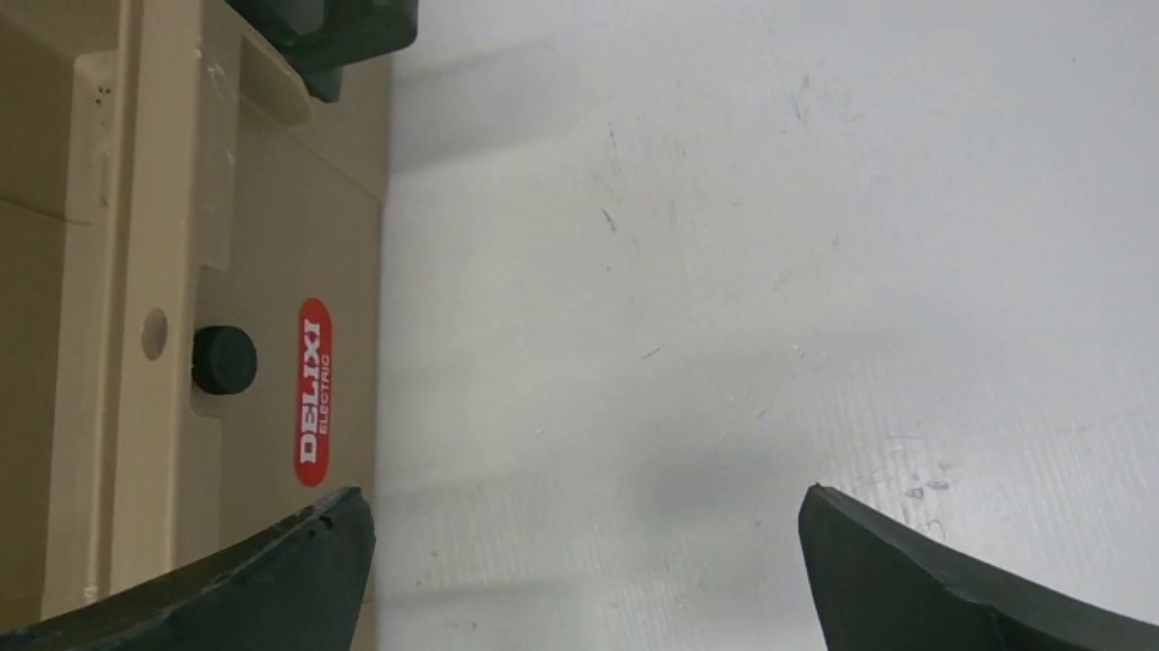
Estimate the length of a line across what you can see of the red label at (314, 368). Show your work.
Real size ≈ 7.9 cm
Edges: (311, 486), (316, 300)
Apparent size = √((316 - 311)² + (486 - 300)²) = 186 px
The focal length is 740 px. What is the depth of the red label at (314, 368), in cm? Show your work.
Depth = focal length · real size / apparent size = 740 · 7.9 / 186 = 31.4 cm
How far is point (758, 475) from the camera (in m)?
0.33
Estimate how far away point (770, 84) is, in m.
0.35
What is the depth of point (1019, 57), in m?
0.33
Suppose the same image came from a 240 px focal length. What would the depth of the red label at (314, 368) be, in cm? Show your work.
Depth = focal length · real size / apparent size = 240 · 7.9 / 186 = 10.2 cm
